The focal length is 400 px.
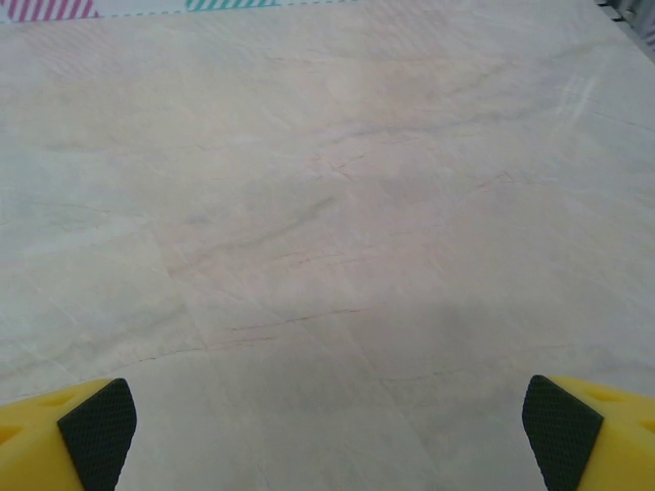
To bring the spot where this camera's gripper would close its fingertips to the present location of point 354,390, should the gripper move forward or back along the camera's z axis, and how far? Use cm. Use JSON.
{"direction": "forward", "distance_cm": 7.1}

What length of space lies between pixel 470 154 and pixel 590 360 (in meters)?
0.13

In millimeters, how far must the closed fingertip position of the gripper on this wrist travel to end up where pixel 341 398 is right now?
75

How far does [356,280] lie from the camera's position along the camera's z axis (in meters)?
0.20

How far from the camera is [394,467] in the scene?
0.482 ft

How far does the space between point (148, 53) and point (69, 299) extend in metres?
0.23

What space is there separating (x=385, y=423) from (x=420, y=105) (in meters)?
0.21

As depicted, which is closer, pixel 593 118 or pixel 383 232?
pixel 383 232

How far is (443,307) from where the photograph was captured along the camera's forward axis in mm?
184

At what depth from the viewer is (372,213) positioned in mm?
220

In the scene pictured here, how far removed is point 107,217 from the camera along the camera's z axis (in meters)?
0.23

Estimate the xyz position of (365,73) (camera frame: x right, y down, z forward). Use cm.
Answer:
(3.2, -13.1, 30.1)

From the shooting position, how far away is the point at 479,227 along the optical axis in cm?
21.1

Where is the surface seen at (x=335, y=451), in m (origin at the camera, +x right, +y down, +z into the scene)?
(0.005, 0.077, 0.151)

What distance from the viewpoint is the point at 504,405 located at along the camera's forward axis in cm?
15.8

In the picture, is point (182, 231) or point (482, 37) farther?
point (482, 37)

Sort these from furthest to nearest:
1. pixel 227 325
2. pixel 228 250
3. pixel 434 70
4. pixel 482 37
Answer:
pixel 482 37 → pixel 434 70 → pixel 228 250 → pixel 227 325

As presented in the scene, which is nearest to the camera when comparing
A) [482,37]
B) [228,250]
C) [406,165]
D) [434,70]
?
[228,250]

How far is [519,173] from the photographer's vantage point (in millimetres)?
233

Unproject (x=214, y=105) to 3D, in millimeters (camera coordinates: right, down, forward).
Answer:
(-77, -100, 284)

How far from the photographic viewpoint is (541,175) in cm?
23.2

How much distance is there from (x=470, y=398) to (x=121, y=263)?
177mm

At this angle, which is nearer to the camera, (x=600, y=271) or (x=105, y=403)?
(x=105, y=403)

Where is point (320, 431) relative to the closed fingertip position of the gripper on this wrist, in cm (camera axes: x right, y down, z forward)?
(-0.2, 3.6, 6.3)

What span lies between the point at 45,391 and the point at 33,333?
0.03 m

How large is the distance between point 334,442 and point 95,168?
216mm

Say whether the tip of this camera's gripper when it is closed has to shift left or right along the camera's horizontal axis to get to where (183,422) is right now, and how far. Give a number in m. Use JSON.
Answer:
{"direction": "left", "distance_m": 0.057}
